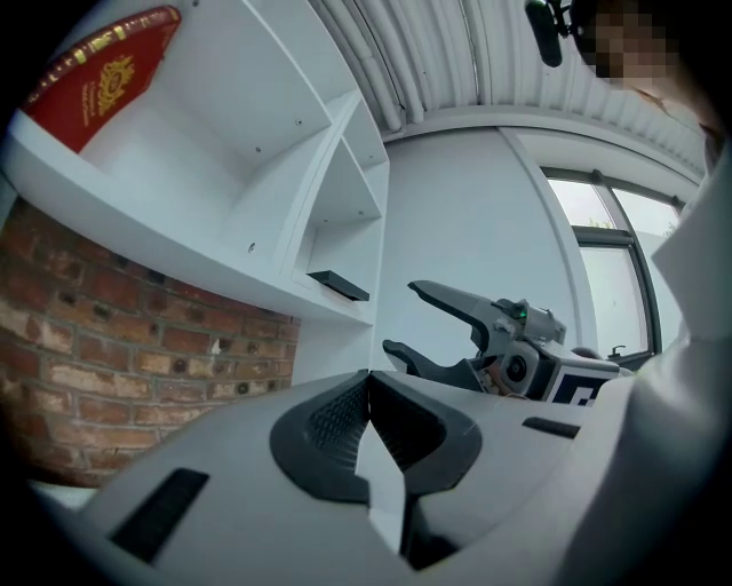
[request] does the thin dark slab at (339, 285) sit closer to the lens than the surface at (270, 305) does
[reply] Yes
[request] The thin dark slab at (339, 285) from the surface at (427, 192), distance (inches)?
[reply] Somewhere around 38.1 inches.
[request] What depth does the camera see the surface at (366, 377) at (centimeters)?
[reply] Its depth is about 10.0 centimeters.
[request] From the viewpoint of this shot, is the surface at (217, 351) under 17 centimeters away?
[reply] No
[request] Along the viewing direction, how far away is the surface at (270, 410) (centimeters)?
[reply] Maybe 5.9 centimeters.
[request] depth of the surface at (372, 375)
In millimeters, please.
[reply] Approximately 100 millimeters.
